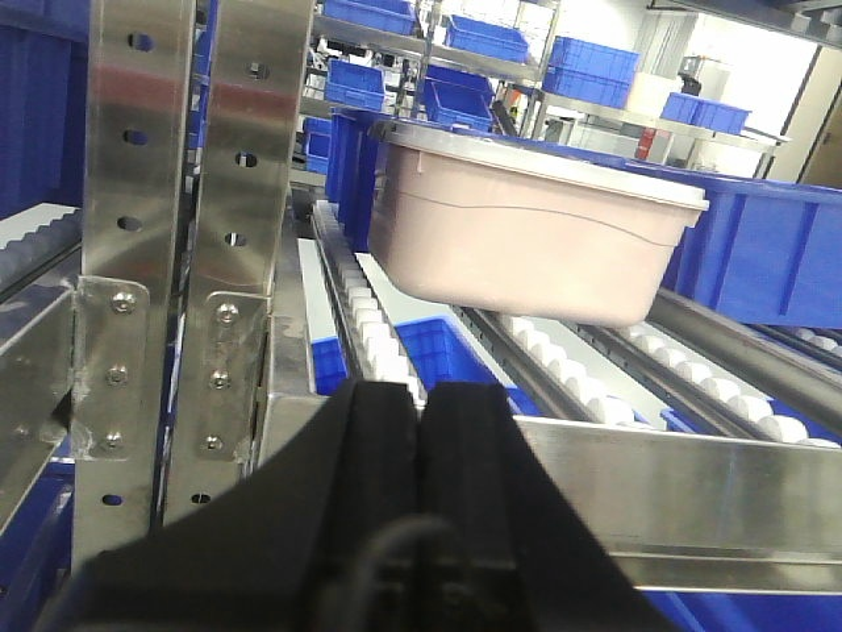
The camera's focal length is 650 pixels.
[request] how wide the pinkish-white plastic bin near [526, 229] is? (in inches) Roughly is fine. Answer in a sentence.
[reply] The true width of the pinkish-white plastic bin near [526, 229] is 6 in.
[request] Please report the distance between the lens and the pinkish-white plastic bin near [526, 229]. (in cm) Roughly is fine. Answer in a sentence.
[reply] From the viewpoint of this photo, the pinkish-white plastic bin near [526, 229] is 59 cm away.
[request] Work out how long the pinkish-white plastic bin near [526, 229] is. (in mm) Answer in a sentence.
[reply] At full length, the pinkish-white plastic bin near [526, 229] measures close to 292 mm.
